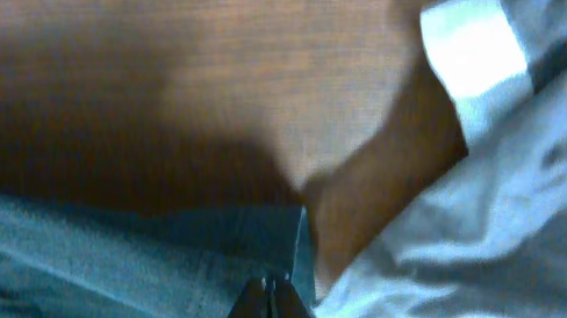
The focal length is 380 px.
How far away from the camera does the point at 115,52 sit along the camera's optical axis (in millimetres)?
150

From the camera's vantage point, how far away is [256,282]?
0.09 m

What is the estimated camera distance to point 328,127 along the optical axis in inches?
6.17

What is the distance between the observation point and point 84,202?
17.1 centimetres

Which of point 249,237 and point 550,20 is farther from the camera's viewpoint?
point 249,237

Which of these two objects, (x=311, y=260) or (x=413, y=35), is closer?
(x=413, y=35)

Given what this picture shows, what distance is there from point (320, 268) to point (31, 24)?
16.3cm

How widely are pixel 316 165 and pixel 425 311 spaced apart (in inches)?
2.72

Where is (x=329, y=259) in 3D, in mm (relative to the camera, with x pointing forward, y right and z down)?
(176, 21, 47)

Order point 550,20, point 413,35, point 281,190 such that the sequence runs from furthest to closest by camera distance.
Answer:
point 281,190 > point 413,35 > point 550,20

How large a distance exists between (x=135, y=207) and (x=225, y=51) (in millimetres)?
82

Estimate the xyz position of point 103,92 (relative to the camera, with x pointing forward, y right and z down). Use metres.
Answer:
(0.154, -0.075, -0.028)

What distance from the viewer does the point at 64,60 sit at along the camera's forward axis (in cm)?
15.1

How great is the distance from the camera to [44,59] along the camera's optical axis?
0.498 ft

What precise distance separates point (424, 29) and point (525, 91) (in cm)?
3.7

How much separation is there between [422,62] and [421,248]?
71mm

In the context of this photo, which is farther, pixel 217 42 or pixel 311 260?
pixel 311 260

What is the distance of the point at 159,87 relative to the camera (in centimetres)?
15.4

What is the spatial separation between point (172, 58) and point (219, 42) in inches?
0.79

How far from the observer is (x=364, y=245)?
0.17m

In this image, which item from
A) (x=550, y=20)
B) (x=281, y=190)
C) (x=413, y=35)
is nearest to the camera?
(x=550, y=20)

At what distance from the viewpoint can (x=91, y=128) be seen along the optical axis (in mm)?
159

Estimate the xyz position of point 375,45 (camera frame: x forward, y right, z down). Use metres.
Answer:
(0.147, 0.035, -0.044)
